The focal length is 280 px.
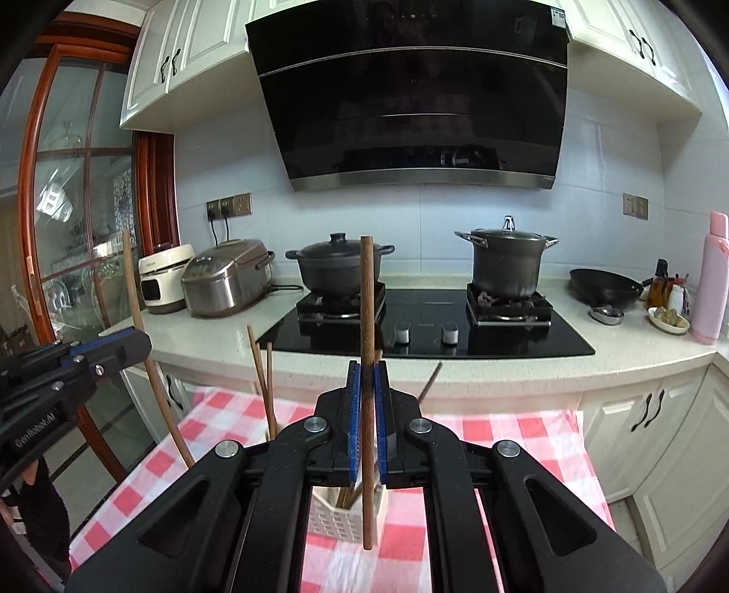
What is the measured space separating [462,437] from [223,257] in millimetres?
807

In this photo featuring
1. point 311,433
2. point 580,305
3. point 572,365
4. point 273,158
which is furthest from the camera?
point 273,158

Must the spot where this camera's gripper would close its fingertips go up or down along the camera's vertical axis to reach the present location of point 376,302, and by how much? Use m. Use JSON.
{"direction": "up", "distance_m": 0.034}

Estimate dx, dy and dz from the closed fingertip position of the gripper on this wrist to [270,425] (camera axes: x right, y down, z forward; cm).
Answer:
(-11.2, 10.8, 16.3)

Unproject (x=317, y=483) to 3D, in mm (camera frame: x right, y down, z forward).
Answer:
(-13, 50, 66)

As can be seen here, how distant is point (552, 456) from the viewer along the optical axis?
34.8cm

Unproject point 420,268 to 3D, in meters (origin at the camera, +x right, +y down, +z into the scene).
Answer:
(0.199, -0.121, 1.013)

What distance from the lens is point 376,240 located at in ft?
3.320

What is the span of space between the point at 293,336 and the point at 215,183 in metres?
0.883

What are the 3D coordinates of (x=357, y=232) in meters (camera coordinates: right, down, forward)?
(-0.031, -0.252, 1.015)

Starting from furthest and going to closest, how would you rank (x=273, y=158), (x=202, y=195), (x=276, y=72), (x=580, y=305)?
1. (x=202, y=195)
2. (x=273, y=158)
3. (x=580, y=305)
4. (x=276, y=72)

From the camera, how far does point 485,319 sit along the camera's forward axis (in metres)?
0.644

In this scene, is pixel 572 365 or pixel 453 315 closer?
pixel 572 365

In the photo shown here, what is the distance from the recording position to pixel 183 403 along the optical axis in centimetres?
70.3

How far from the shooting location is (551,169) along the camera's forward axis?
2.254 feet

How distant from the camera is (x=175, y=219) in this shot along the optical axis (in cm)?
113.3

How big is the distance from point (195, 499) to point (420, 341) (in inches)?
22.58

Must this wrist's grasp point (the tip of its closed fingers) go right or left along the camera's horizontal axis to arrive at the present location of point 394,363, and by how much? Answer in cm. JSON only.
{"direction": "right", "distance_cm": 5.3}

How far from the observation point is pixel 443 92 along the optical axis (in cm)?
59.5

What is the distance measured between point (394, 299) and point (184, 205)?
1112 mm

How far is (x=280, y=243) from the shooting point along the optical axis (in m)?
1.087

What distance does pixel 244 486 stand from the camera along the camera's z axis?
61 millimetres

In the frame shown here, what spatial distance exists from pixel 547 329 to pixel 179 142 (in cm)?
168.5

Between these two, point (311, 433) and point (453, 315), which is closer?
point (311, 433)

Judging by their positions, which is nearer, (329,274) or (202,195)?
(329,274)

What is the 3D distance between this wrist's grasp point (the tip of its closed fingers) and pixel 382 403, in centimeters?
3.7

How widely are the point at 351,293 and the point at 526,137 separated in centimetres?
70.3
